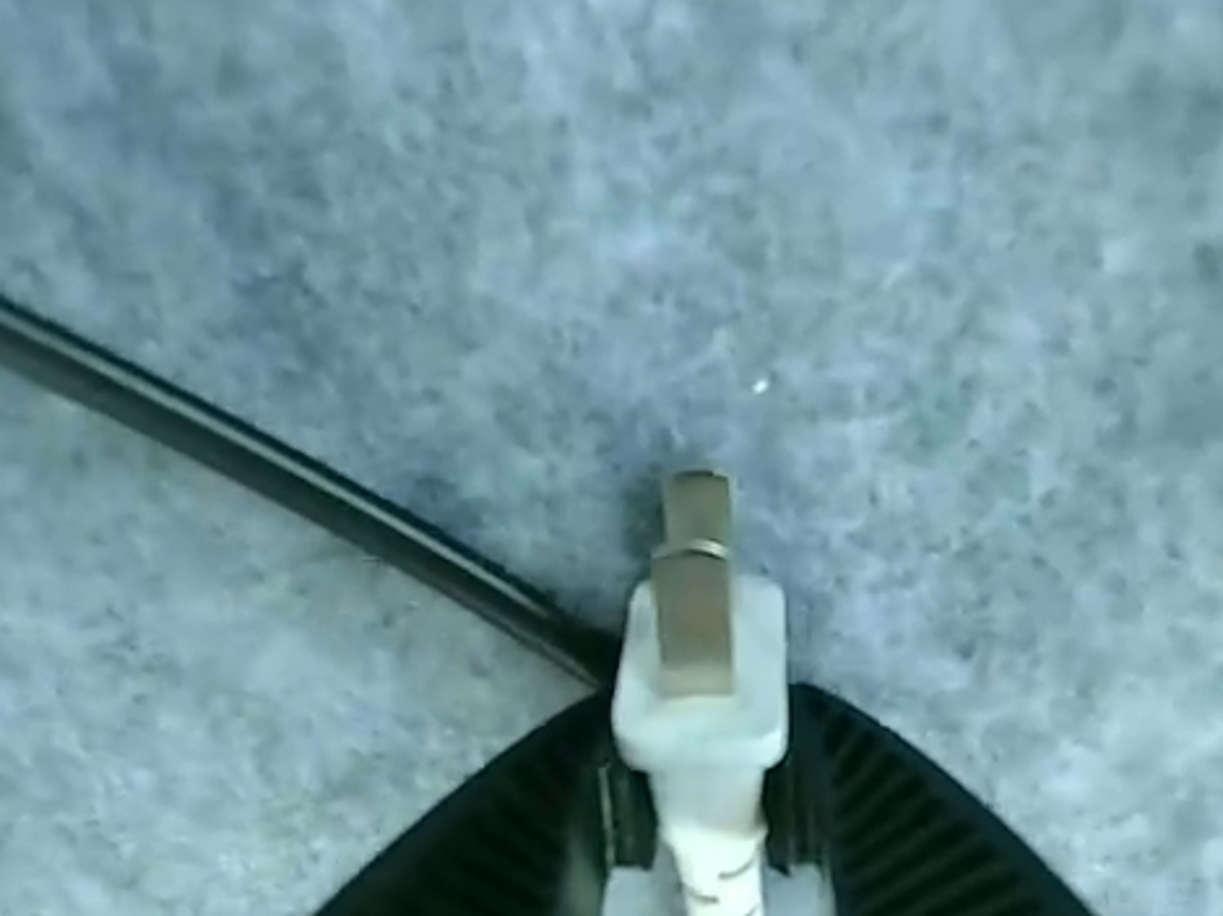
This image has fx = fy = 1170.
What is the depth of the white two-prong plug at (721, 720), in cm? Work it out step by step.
Physical size: about 1.6 cm
Endpoints: (612, 720), (787, 720)
Size in the image = 787 - 612 = 175 px
Distance from the camera = focal length * physical size / size in the image = 1170 * 1.6 / 175 = 10.7 cm
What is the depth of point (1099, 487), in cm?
12.2
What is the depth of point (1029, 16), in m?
0.102
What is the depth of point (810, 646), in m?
0.134
